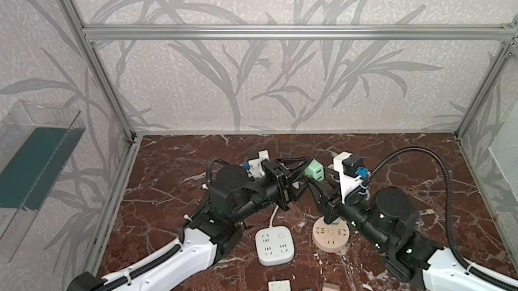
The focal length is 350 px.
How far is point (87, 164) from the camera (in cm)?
103.4
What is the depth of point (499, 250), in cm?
96.0
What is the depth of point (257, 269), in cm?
92.3
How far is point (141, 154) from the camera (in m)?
1.186
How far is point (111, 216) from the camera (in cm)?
105.1
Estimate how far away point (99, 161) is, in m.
1.109
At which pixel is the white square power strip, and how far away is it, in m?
(275, 244), 0.935 m
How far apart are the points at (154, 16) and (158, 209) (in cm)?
54.9
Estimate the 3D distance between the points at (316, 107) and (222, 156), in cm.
36.4
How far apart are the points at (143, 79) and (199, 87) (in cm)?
17.4
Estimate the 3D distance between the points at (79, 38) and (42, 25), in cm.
12.4
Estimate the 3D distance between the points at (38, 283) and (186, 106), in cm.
65.8
